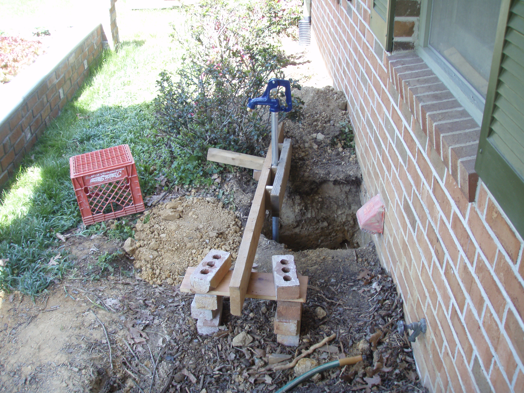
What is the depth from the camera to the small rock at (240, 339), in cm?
252.5
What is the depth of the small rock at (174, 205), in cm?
364.8
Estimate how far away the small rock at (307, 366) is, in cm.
232.8
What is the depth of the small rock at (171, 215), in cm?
352.5
